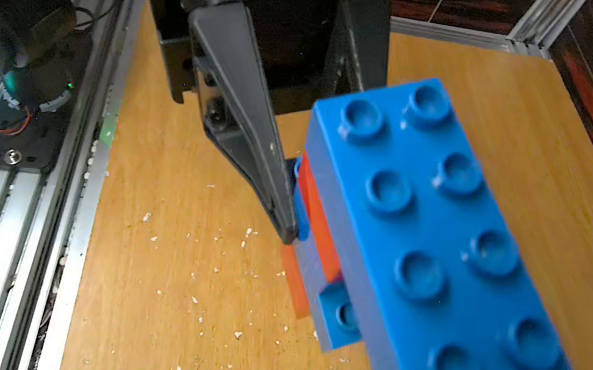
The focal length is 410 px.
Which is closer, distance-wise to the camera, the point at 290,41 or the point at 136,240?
the point at 290,41

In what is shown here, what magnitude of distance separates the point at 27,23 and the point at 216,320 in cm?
30.8

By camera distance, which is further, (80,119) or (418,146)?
(80,119)

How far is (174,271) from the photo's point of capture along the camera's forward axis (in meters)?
0.412

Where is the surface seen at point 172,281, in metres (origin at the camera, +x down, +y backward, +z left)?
(0.090, -0.406, 0.123)

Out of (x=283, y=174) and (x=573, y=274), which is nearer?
(x=283, y=174)

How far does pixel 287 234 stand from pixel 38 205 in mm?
374

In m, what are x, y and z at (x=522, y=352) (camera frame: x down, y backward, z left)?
(0.030, -0.079, -0.043)

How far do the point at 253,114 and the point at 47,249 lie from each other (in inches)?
14.56

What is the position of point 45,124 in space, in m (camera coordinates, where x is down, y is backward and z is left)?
(-0.062, -0.448, 0.277)

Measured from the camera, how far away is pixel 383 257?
0.085 m

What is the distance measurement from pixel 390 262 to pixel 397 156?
0.023 m

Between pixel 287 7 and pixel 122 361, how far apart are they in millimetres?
331

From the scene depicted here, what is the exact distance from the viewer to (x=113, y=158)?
461 millimetres

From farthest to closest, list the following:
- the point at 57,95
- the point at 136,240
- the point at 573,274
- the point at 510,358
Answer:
the point at 573,274, the point at 57,95, the point at 136,240, the point at 510,358

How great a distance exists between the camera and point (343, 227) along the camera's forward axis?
93mm

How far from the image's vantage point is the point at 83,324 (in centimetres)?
37.1

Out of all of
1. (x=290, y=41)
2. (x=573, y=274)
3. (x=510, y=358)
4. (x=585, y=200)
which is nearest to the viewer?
(x=510, y=358)

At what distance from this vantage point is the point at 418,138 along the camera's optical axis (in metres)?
0.095

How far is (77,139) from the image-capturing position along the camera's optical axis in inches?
18.66

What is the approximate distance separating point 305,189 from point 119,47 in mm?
519

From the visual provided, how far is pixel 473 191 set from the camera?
0.089 metres

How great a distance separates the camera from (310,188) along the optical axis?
12.6 centimetres
